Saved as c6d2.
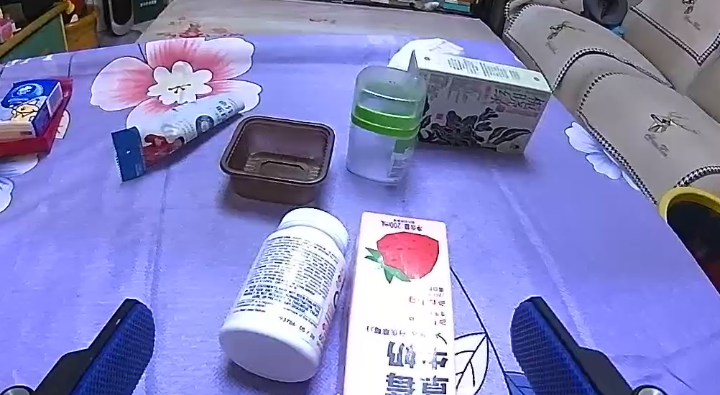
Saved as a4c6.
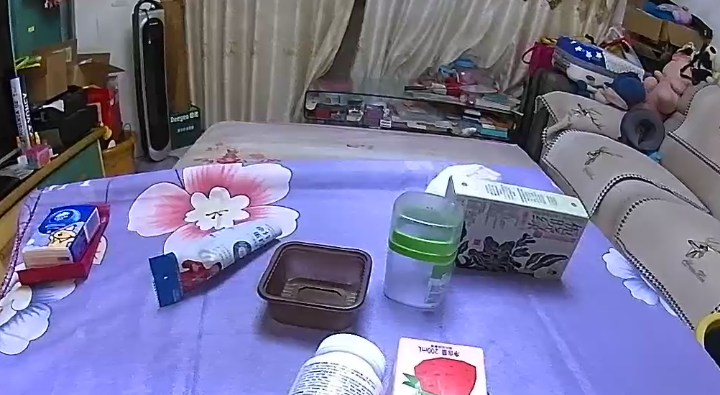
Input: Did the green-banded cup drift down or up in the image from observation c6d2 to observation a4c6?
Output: Down
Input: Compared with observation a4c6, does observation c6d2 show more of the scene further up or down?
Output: Down
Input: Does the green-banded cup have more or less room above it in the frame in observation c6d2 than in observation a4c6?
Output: Less
